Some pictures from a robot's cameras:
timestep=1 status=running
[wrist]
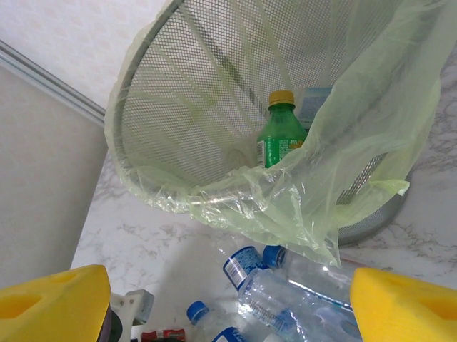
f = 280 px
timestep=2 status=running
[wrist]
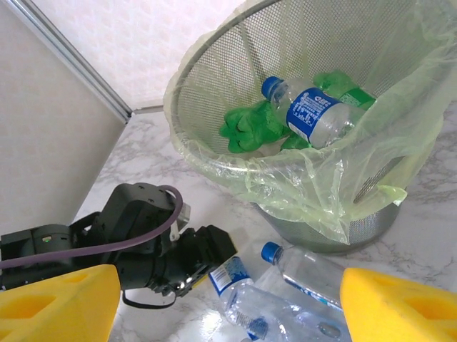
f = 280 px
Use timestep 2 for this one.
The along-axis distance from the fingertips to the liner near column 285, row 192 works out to 11.1 centimetres.
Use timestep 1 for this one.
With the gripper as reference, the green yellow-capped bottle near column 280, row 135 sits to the right.
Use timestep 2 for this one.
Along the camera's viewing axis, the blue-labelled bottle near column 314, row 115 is 30.1 centimetres out.
